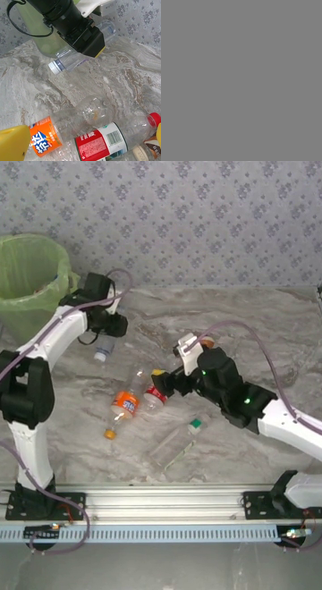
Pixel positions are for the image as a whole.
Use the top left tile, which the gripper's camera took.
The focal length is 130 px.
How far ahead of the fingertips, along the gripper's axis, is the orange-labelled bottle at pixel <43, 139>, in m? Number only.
0.110
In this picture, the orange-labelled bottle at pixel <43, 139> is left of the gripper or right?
left
